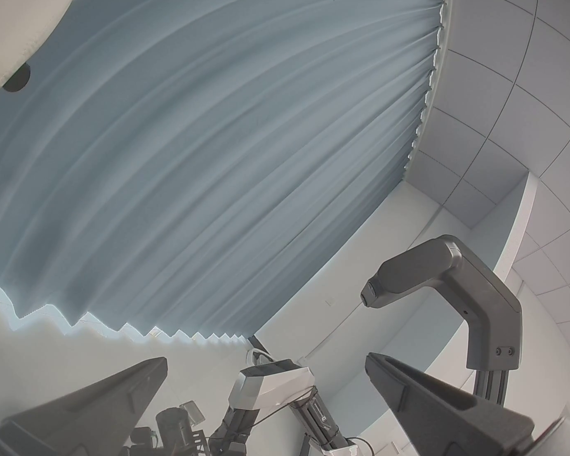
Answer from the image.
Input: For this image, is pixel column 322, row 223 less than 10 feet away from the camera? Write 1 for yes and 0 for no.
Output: 1
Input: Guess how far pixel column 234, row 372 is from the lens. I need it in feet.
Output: 4.5 feet
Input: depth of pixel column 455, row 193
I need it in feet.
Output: 7.0 feet
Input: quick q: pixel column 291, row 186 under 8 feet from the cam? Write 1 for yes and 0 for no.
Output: 1
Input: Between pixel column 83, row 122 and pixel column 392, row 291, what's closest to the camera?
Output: pixel column 392, row 291
